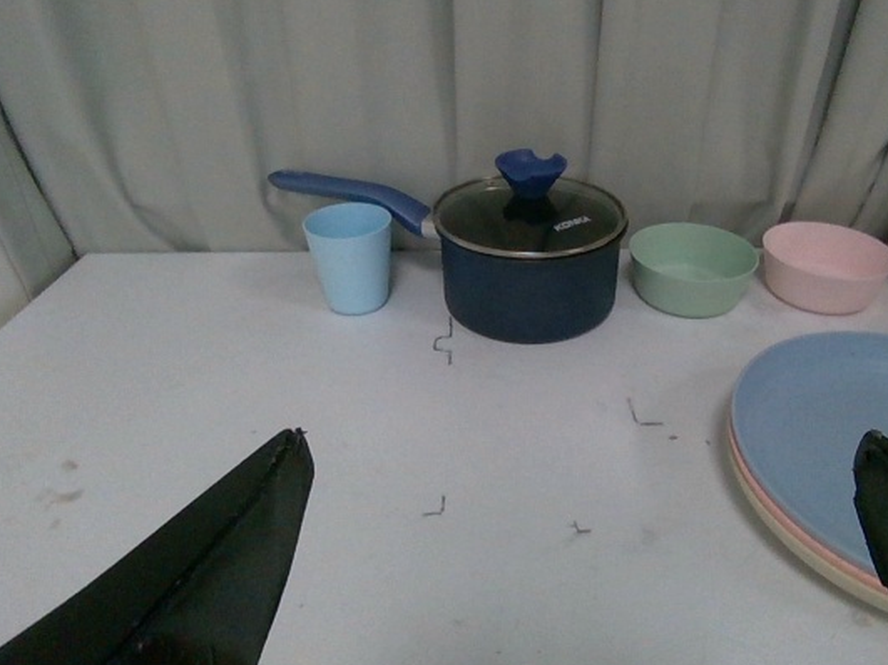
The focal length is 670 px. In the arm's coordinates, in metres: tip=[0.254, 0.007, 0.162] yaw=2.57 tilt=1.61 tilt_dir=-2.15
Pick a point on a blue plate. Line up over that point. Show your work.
Blue plate: pixel (806, 398)
Going straight down, the gripper lands: below the picture
Error right in the picture ≈ 0.218 m
Error up in the picture ≈ 0.317 m
Picture right, in the arm's axes = (cos(yaw), sin(yaw)) = (cos(2.57), sin(2.57)) = (-0.841, 0.541)
Picture up, in the arm's axes = (-sin(yaw), cos(yaw)) = (-0.541, -0.841)
Move = error right * picture right + error up * picture up = 0.218 * (-0.841, 0.541) + 0.317 * (-0.541, -0.841) = (-0.355, -0.149) m
New position = tip + move = (0.254, 0.007) + (-0.355, -0.149) = (-0.101, -0.142) m
Distance to move = sqrt((-0.355)^2 + (-0.149)^2) = 0.385 m
Already lined up (within 0.02 m)? 0.385 >= 0.02, so no
